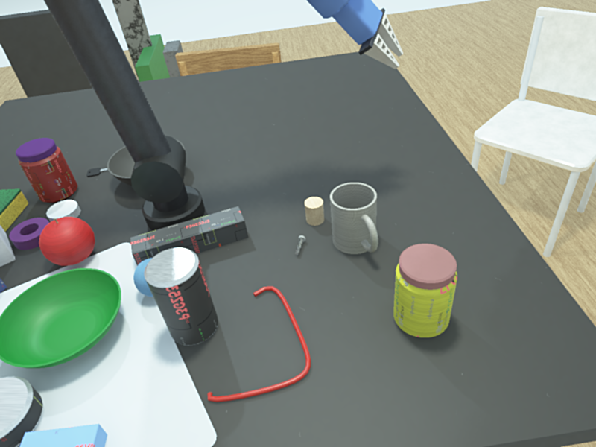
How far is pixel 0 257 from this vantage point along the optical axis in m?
0.75

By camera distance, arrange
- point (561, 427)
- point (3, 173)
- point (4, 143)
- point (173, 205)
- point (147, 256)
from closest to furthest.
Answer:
point (561, 427), point (147, 256), point (173, 205), point (3, 173), point (4, 143)

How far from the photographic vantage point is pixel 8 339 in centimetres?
60.6

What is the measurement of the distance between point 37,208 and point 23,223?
7.4cm

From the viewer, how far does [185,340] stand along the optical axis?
589 mm

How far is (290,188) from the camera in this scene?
0.86m

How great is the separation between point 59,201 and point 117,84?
1.226 ft

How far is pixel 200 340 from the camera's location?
0.59 meters

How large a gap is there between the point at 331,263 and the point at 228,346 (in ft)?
0.66

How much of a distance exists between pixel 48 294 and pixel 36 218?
0.741 ft

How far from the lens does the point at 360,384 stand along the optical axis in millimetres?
535

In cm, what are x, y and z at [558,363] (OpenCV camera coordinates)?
(30.5, 16.5, 53.0)

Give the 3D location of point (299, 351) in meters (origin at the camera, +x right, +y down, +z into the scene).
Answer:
(0.002, 0.163, 0.578)

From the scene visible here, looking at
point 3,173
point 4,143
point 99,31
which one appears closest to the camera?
point 99,31

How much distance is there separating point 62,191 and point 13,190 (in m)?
0.09

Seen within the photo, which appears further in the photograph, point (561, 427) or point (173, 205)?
point (173, 205)

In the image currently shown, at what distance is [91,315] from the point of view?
65.3 cm

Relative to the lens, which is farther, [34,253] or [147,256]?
[34,253]

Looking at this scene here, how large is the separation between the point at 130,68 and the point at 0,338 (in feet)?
1.34

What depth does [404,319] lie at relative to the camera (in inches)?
22.20

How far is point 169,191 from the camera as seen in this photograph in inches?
28.99

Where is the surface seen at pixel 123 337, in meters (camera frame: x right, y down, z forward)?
(-0.240, 0.156, 0.622)
